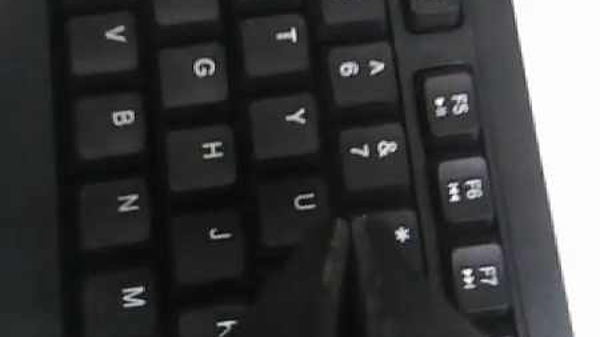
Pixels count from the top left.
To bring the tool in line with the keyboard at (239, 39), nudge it left.
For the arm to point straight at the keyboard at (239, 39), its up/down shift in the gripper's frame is 1.5 inches up.
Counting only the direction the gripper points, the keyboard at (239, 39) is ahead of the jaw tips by 1.9 inches.
